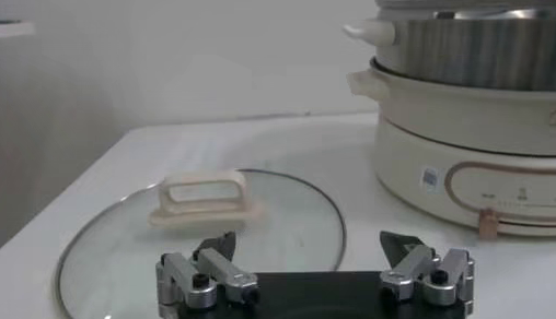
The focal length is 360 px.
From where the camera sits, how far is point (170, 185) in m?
0.359

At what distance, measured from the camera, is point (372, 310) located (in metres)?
0.141

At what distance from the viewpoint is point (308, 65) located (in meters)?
0.696

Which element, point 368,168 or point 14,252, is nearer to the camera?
point 14,252

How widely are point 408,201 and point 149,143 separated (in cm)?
45.7

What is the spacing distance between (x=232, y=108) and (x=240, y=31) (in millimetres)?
152

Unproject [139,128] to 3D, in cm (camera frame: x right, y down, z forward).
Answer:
(-28.3, -6.4, 74.2)

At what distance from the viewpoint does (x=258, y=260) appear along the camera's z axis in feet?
1.126

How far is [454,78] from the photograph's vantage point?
1.010 ft

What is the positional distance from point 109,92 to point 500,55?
676 mm

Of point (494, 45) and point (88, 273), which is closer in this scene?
point (494, 45)

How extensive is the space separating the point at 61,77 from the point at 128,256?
1.668 feet

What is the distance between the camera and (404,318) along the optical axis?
0.136 m

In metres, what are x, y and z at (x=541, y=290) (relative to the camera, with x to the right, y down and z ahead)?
(0.215, 0.107, 0.285)

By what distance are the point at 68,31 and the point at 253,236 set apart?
0.565m

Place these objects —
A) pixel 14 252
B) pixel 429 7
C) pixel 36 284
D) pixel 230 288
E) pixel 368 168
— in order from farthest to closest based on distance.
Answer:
pixel 368 168, pixel 14 252, pixel 36 284, pixel 429 7, pixel 230 288

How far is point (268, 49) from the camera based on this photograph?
2.244 feet

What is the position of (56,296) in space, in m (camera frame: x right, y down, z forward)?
(-0.190, 0.118, 0.314)

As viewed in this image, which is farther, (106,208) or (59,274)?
(106,208)

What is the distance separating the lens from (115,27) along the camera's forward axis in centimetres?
66.8

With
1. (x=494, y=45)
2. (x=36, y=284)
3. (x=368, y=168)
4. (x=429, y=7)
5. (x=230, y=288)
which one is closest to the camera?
(x=230, y=288)

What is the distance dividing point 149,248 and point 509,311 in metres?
0.325

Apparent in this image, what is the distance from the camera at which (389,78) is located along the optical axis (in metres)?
0.371
